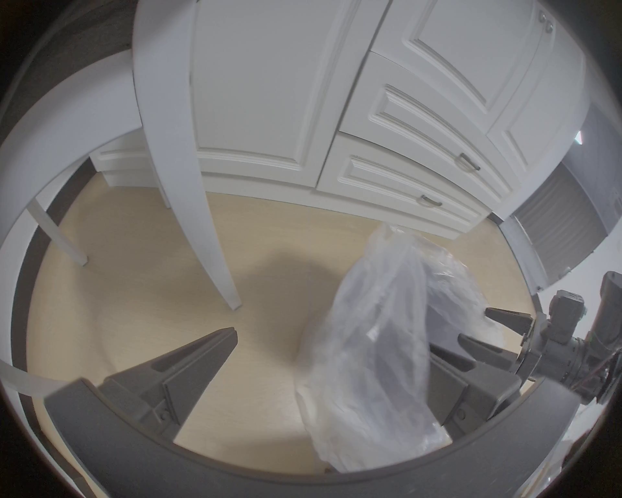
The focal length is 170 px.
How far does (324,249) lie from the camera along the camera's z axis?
0.475 metres

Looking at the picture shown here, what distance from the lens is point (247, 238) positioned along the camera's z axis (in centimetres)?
42.8

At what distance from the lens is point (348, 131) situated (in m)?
0.325

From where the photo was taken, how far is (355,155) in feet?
1.253

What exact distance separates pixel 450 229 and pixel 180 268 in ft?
3.356

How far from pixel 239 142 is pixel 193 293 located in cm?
36.5

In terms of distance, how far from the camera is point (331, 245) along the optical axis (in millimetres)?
490

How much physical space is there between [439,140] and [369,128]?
7.59 inches

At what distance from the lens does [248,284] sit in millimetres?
367

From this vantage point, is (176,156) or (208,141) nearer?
(176,156)

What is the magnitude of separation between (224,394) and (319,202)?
55.6 centimetres

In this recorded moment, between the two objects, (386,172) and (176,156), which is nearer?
(176,156)

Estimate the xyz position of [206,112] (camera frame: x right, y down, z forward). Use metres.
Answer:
(-0.231, -0.303, 0.270)

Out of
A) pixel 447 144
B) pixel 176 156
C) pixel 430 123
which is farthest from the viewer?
pixel 447 144

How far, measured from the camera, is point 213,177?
428 millimetres

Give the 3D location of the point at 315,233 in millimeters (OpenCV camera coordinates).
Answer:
(13, -46, 497)

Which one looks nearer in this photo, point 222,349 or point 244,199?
point 222,349

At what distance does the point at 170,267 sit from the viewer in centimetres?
32.7

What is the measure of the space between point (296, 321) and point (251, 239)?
236mm

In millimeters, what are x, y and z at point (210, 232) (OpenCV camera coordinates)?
(-86, -14, 130)

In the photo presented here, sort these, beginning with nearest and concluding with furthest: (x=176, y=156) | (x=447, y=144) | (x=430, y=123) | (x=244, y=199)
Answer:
1. (x=176, y=156)
2. (x=430, y=123)
3. (x=447, y=144)
4. (x=244, y=199)

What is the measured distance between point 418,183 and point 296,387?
626mm

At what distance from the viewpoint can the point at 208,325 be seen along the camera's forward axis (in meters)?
0.294
